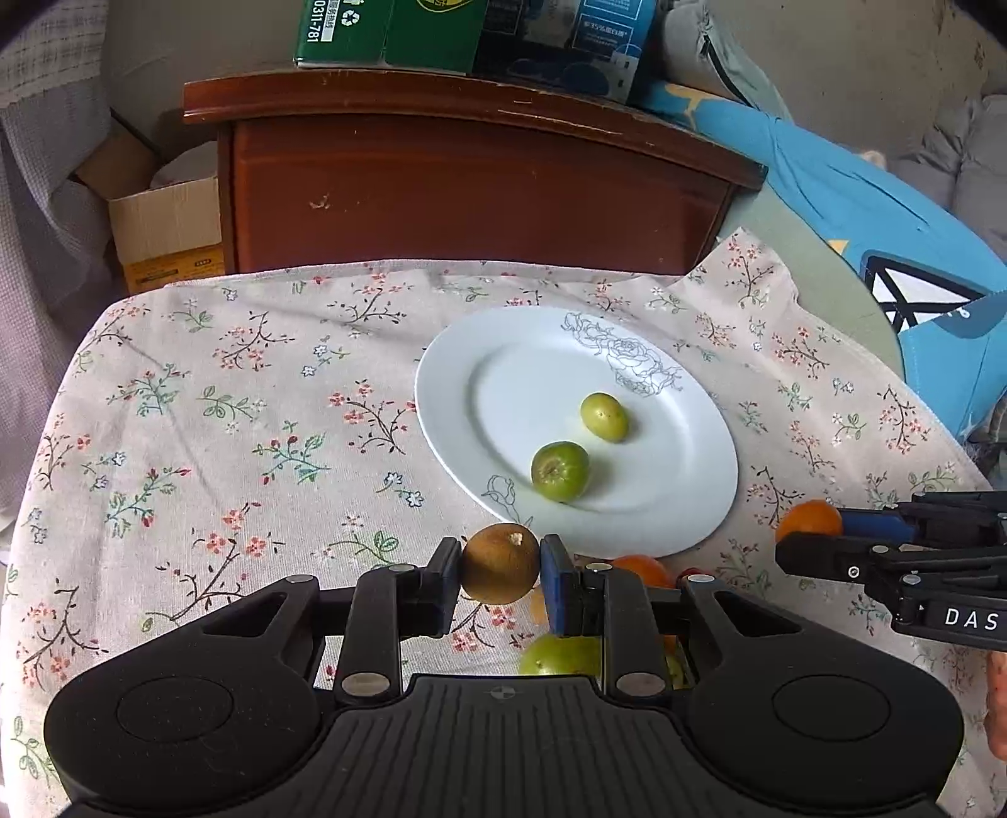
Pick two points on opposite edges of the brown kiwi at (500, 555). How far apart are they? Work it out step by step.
Actual size: about 2.8 cm
Endpoints: (500, 523), (500, 605)
Size in the image = 605 - 523 = 82 px
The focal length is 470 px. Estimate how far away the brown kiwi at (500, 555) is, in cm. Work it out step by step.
Depth = focal length * actual size / size in the image = 470 * 2.8 / 82 = 16.0 cm
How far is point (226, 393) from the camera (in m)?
0.239
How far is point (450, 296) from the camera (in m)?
0.328
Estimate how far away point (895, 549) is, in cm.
12.7
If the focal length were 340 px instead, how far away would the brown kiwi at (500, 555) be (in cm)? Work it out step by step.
Depth = focal length * actual size / size in the image = 340 * 2.8 / 82 = 11.6 cm
